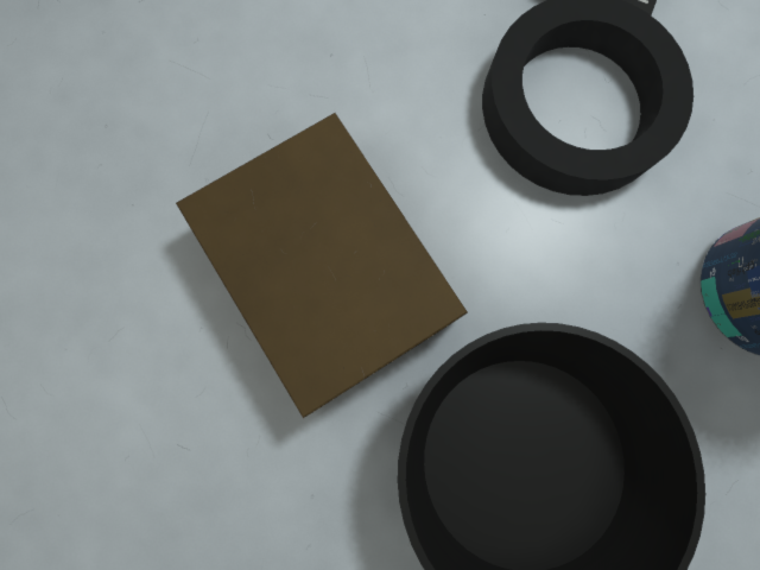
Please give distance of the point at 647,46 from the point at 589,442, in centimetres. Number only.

21

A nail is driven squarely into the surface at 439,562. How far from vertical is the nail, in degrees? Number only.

77

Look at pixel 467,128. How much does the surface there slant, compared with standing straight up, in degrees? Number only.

90

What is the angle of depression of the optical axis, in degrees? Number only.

80

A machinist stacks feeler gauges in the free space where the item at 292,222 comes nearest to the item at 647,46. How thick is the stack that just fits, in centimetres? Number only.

7

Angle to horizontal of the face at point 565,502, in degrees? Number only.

0

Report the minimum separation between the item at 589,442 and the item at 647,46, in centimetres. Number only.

8

